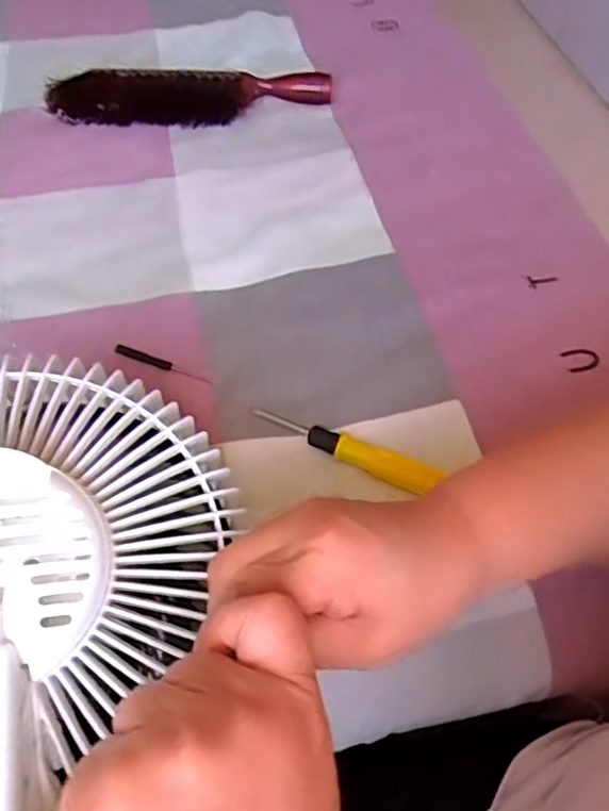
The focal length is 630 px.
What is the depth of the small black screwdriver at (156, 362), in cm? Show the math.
Edges: (114, 347), (210, 381)
Physical size across the view ≈ 7.4 cm
Size in pixels = sqrt((210 - 114)^2 + (381 - 347)^2) = 102 px
Distance from the camera = focal length * physical size / size in pixels = 630 * 7.4 / 102 = 45.7 cm
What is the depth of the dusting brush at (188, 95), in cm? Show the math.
Edges: (44, 95), (332, 101)
Physical size across the view ≈ 28.8 cm
Size in pixels = sqrt((332 - 44)^2 + (101 - 95)^2) = 288 px
Distance from the camera = focal length * physical size / size in pixels = 630 * 28.8 / 288 = 63.0 cm
